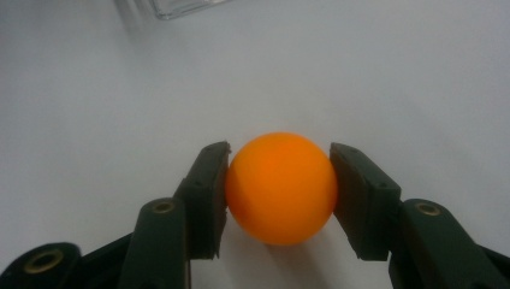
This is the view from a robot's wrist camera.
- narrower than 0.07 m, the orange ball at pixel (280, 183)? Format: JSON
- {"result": true}
